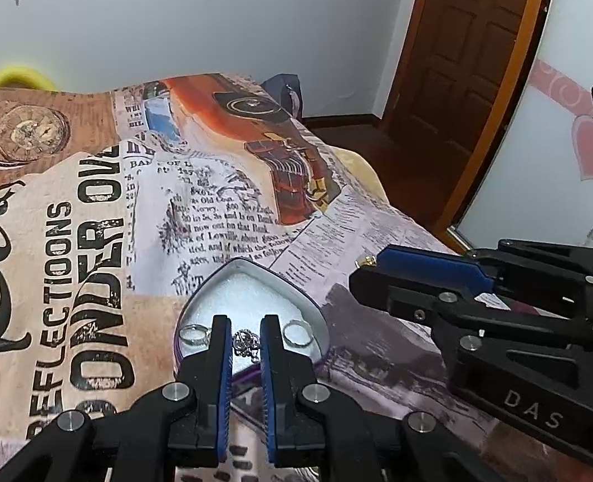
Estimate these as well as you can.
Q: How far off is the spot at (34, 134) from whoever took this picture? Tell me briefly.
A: The spot at (34, 134) sits about 378 mm away.
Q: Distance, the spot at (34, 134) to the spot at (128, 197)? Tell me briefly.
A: I'd say 280 mm.
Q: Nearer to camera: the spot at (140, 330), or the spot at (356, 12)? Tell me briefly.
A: I'd say the spot at (140, 330).
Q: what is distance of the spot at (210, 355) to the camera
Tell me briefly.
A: Close to 94 mm.
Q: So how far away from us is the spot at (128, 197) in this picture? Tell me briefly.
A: 278 mm.
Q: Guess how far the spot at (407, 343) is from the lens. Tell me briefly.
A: That's 258 mm.
